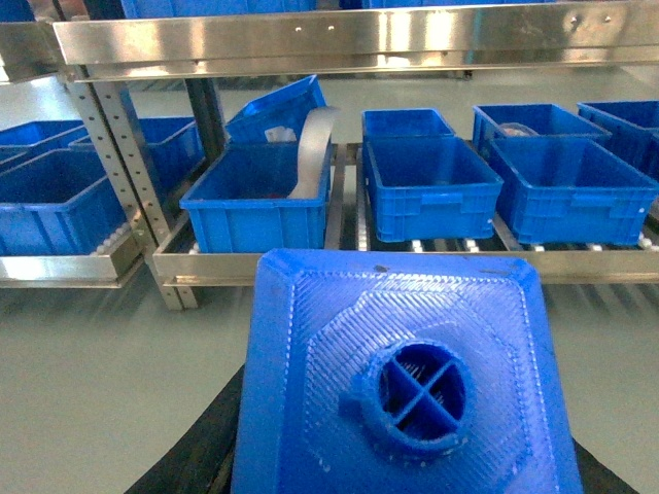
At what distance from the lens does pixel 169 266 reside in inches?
43.31

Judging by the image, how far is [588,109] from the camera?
1647mm

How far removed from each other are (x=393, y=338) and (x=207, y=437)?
36 mm

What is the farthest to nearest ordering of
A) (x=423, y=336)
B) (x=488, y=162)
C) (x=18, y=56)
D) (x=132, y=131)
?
(x=488, y=162)
(x=132, y=131)
(x=18, y=56)
(x=423, y=336)

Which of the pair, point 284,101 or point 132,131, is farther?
point 284,101

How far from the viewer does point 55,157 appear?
1.449 metres

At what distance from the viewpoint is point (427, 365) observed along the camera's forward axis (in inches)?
2.57

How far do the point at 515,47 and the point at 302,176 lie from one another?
812 millimetres

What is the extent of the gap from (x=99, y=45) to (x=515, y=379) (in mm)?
936

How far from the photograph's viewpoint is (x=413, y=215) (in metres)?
1.082

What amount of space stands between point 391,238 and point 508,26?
1.822 feet

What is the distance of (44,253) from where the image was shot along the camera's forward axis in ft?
3.725

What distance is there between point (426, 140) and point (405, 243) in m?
0.427

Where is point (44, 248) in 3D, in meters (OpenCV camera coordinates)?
(-0.799, -0.024, 1.125)

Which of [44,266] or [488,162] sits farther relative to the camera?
[488,162]

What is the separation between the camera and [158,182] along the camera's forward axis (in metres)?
1.129

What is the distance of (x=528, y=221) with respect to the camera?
1.065m

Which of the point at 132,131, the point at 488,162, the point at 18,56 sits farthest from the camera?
the point at 488,162

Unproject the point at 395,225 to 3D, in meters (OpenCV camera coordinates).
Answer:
(0.154, -0.083, 1.101)

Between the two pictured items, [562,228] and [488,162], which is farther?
[488,162]

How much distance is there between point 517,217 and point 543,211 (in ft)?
0.235

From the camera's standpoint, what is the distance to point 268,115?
54.93 inches

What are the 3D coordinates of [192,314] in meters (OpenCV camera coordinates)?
(-0.498, 0.196, 1.417)
